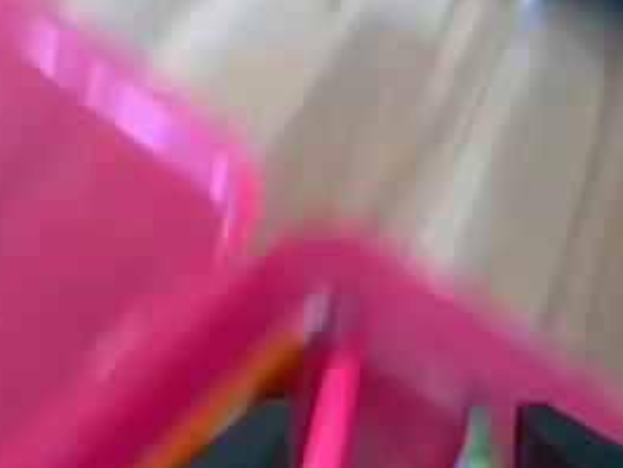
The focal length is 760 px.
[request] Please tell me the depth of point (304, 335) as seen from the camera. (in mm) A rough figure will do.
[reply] Roughly 230 millimeters
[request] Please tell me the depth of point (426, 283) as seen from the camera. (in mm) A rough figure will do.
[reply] Roughly 216 millimeters
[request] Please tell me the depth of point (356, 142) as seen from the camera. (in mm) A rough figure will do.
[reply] Roughly 301 millimeters
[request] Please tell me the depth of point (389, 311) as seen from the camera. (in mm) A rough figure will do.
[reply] Roughly 225 millimeters
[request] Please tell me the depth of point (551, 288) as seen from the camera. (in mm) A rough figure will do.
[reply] Roughly 273 millimeters
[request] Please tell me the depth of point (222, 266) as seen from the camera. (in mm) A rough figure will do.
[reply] Roughly 220 millimeters
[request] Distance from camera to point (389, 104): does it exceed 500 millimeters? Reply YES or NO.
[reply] NO
